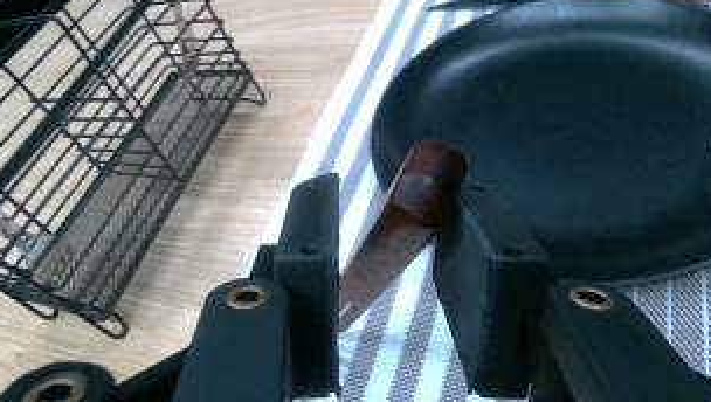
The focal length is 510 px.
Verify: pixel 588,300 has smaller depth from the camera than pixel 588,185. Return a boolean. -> true
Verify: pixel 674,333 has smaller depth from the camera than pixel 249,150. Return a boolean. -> true
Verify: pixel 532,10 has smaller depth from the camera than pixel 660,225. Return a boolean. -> false
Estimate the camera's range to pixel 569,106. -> 299 mm
